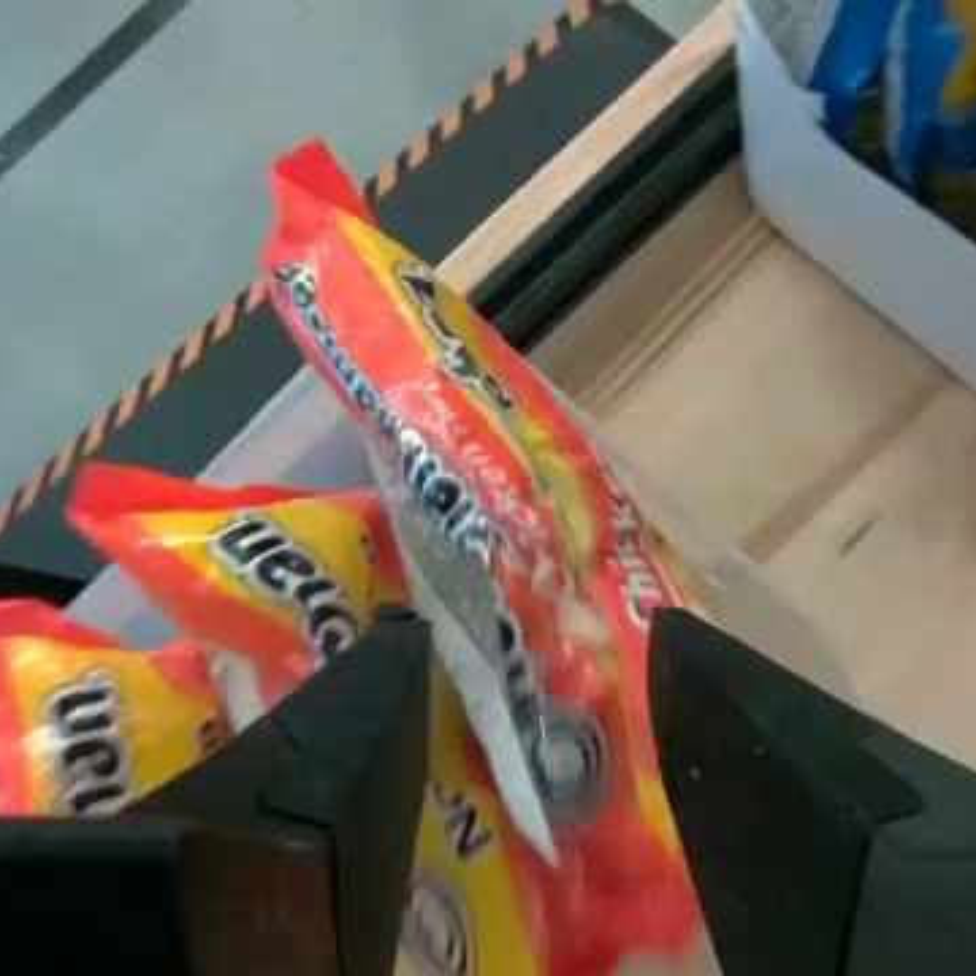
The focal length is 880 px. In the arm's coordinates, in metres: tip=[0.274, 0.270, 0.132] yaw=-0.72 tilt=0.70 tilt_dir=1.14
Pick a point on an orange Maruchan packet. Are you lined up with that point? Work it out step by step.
Orange Maruchan packet: pixel (540, 584)
Spot straight below the gripper: (588, 682)
Error right in the image ≈ -0.007 m
Error up in the image ≈ 0.015 m
Image right, in the arm's axes = (cos(yaw), sin(yaw)) = (cos(-0.72), sin(-0.72)) = (0.752, -0.659)
Image up, in the arm's axes = (-sin(yaw), cos(yaw)) = (0.659, 0.752)
Move = error right × image right + error up × image up = -0.007 × (0.752, -0.659) + 0.015 × (0.659, 0.752) = (0.005, 0.016) m
Goal = tip + move = (0.274, 0.270) + (0.005, 0.016) = (0.279, 0.286) m
Distance to move = √(0.005² + 0.016²) = 0.017 m
Lined up (within 0.02 m)? 0.017 < 0.02, so yes
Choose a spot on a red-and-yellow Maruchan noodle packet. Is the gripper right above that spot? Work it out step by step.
Red-and-yellow Maruchan noodle packet: pixel (90, 717)
Spot straight below the gripper: (588, 682)
Error right in the image ≈ -0.094 m
Error up in the image ≈ -0.004 m
Image right, in the arm's axes = (cos(yaw), sin(yaw)) = (cos(-0.72), sin(-0.72)) = (0.752, -0.659)
Image up, in the arm's axes = (-sin(yaw), cos(yaw)) = (0.659, 0.752)
Move = error right × image right + error up × image up = -0.094 × (0.752, -0.659) + (-0.004) × (0.659, 0.752) = (-0.073, 0.059) m
Goal = tip + move = (0.274, 0.270) + (-0.073, 0.059) = (0.201, 0.329) m
Distance to move = √((-0.073)² + 0.059²) = 0.094 m
Lined up (within 0.02 m)? 0.094 ≥ 0.02, so no
